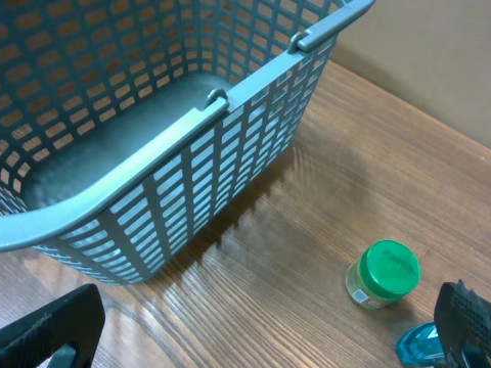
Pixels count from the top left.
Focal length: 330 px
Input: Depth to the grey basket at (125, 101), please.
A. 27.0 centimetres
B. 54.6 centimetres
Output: B.
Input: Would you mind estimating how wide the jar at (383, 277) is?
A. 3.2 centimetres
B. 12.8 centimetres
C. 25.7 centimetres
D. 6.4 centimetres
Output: D.
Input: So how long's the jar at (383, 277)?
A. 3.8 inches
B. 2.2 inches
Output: A.
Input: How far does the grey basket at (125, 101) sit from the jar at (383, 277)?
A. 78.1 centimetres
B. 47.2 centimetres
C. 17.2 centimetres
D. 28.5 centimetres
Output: B.
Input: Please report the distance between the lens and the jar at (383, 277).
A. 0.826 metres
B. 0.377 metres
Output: B.
